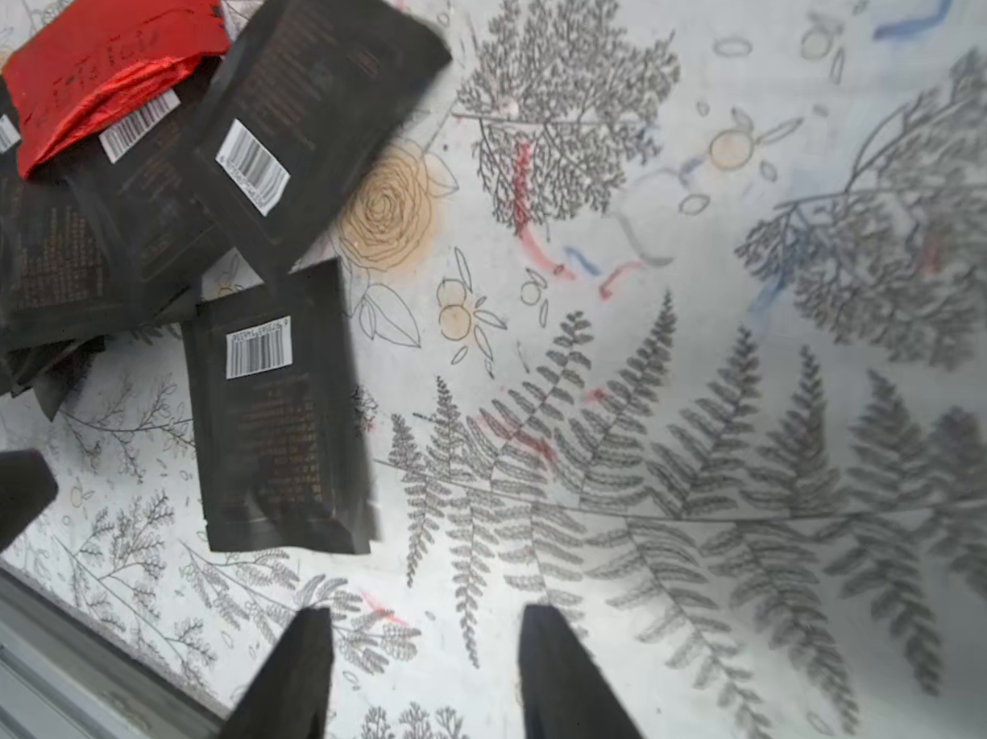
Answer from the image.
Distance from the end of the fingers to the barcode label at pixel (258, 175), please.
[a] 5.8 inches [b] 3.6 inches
a

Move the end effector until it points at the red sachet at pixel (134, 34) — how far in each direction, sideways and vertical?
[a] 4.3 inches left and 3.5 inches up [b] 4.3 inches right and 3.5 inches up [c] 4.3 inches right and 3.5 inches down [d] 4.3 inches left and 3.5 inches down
a

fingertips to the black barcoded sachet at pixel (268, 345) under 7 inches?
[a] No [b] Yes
b

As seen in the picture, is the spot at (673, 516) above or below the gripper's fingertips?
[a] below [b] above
b

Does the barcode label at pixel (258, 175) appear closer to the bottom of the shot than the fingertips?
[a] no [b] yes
a

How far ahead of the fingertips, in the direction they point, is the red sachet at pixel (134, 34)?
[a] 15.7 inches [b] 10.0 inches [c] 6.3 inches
c

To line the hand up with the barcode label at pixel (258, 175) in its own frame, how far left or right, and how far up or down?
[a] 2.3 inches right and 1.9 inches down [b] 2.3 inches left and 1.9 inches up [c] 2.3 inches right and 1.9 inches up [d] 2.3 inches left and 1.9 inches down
b

